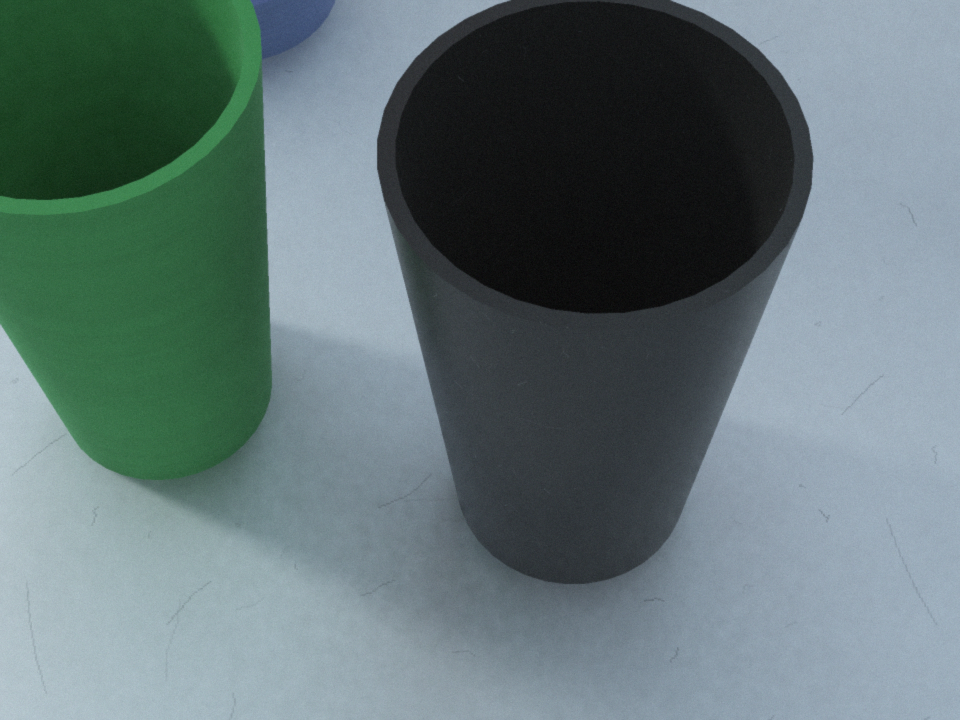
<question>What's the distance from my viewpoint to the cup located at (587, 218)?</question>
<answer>The range from the camera to the cup located at (587, 218) is 34.4 cm.</answer>
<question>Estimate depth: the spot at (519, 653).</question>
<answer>The range from the camera to the spot at (519, 653) is 35.7 cm.</answer>
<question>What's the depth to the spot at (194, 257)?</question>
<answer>Seen from the camera, the spot at (194, 257) lies at a depth of 31.0 cm.</answer>
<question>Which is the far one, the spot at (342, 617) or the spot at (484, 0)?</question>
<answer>Of the pair the spot at (342, 617) and the spot at (484, 0), the one farther out is the spot at (484, 0).</answer>
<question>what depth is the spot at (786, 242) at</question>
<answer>The picture puts the spot at (786, 242) at a depth of 27.3 cm.</answer>
